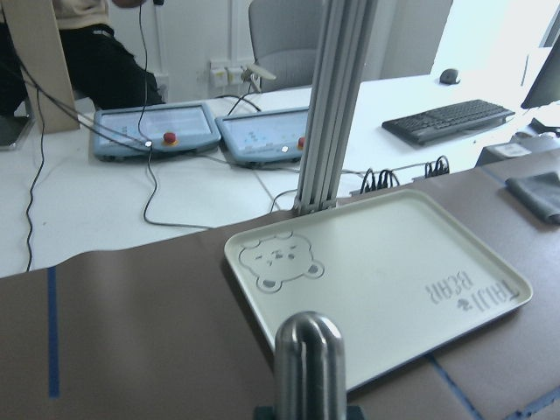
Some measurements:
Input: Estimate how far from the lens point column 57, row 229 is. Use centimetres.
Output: 76
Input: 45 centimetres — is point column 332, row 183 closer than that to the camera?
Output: Nope
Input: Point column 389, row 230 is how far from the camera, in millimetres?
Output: 661
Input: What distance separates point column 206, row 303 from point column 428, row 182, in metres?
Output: 0.50
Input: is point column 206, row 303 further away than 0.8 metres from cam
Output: Nope
